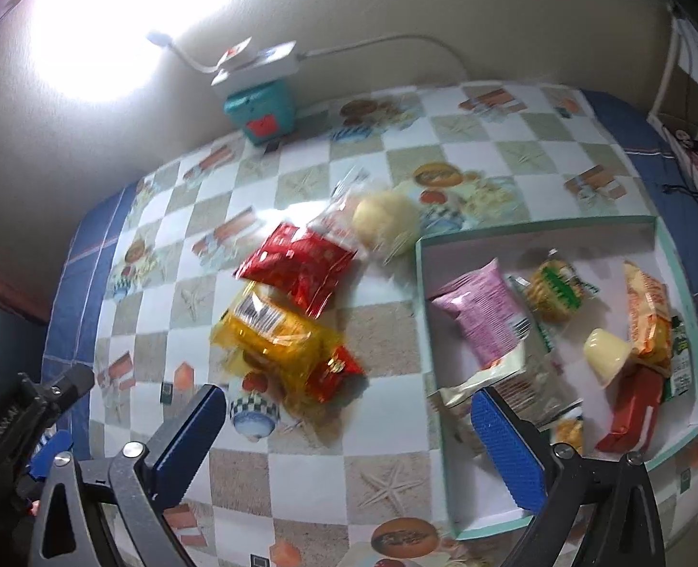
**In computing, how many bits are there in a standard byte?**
Eight bits

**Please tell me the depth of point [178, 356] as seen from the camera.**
I'd say 27.4 cm.

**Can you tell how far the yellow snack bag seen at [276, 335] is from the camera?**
About 21.7 cm from the camera.

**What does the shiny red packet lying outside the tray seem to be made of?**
Thin plastic or foil

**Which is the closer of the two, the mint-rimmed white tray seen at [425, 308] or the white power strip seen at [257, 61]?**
The mint-rimmed white tray is closer.

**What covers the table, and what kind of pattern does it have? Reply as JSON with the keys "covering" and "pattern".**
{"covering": "tablecloth", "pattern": "checkered, with printed pictures such as starfish and fruit"}

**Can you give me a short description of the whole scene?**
Several wrapped snack packets lie on a table, and more items sit in a white tray with a green-blue rim on the right. Two dark gripper fingers with blue pads reach in from the bottom, and a bright light shines on the wall at the top left.

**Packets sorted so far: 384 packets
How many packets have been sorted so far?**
So far, 384 packets have been sorted.

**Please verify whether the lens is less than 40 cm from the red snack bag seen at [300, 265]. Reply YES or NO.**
YES

